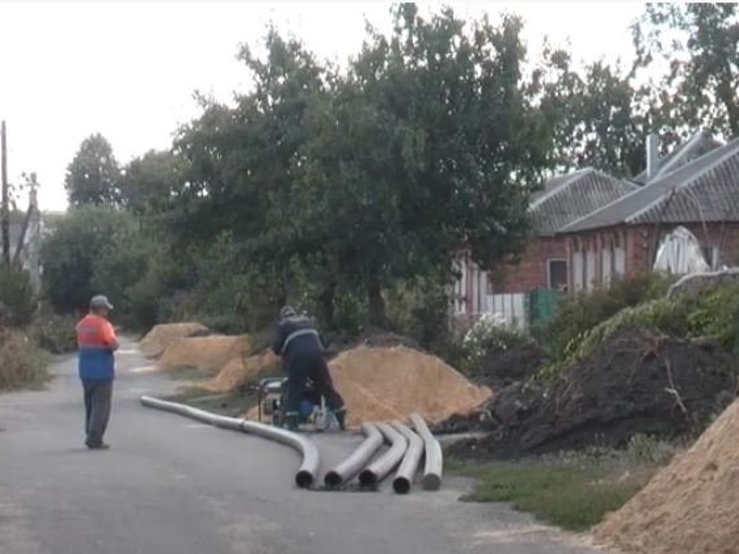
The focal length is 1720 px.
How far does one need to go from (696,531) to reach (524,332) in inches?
1042

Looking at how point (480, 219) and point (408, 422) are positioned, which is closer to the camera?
point (408, 422)

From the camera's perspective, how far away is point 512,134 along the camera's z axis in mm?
31620

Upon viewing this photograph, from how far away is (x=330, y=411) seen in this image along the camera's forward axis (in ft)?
73.5

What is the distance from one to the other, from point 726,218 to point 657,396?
29117 millimetres

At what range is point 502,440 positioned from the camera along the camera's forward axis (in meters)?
17.8

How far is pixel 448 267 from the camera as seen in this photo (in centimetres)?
3271

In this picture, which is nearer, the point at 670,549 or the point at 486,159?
the point at 670,549

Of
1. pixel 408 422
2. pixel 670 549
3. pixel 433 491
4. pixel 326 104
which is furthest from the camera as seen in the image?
pixel 326 104

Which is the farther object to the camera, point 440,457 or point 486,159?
point 486,159

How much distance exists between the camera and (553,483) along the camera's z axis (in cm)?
1457

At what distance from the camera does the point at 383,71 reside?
31.2 metres

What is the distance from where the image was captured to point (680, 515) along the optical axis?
11.6 metres

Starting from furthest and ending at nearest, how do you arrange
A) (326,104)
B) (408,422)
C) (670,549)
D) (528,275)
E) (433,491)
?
(528,275), (326,104), (408,422), (433,491), (670,549)

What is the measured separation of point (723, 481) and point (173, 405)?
19.3 metres

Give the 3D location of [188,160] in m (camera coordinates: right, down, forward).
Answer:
(-3.75, -2.41, 35.38)

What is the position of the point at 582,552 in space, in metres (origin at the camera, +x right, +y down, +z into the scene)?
(1.42, 1.84, 11.54)

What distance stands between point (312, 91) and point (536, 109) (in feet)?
14.8

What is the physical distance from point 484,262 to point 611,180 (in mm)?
35149

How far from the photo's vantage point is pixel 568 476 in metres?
15.0

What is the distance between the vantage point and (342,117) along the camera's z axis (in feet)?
101

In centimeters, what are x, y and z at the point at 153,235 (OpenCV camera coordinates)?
(-470, -91, 3732)

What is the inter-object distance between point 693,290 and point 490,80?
8.23 m
